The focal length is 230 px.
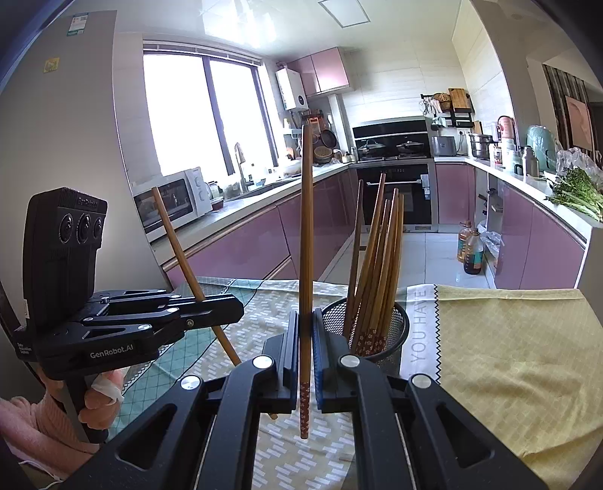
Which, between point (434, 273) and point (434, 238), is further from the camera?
point (434, 238)

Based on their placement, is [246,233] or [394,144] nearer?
[246,233]

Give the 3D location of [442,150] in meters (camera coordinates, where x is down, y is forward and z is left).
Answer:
(-1.101, 1.820, -1.394)

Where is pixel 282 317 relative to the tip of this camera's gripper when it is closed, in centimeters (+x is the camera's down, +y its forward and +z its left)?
(5.9, 25.8, 3.6)

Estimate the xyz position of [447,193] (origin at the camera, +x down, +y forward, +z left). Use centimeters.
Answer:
(-67.3, 190.1, -143.7)

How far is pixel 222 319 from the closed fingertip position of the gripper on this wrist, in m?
0.058

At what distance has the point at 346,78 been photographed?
1.983 meters

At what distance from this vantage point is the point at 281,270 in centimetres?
128.6

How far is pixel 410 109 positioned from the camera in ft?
6.737

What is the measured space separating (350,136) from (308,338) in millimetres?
2968

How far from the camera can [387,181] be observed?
2.152 m

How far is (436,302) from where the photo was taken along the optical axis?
311 millimetres

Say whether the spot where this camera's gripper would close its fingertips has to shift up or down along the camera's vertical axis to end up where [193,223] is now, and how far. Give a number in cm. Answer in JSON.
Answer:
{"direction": "up", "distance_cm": 21.0}

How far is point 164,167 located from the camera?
124.2cm

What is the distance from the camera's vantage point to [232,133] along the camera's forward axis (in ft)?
5.881

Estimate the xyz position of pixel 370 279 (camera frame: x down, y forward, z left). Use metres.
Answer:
(0.018, 0.225, -0.068)

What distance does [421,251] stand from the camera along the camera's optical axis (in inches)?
74.96

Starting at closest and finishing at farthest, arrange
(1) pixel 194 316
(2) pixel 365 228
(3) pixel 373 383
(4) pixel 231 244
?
(3) pixel 373 383 < (1) pixel 194 316 < (4) pixel 231 244 < (2) pixel 365 228

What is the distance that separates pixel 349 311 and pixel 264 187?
5.377ft

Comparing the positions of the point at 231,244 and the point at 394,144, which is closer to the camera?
the point at 231,244

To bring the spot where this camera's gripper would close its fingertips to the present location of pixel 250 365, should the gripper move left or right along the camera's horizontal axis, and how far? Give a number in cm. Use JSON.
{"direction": "left", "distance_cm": 2.0}

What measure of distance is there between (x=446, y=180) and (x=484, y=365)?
7.310 ft

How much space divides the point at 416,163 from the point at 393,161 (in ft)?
0.774

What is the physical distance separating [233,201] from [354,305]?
1.303 m

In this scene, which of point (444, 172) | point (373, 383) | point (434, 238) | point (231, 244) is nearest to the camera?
point (373, 383)

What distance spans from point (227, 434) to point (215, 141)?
6.601 ft

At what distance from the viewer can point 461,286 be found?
1353mm
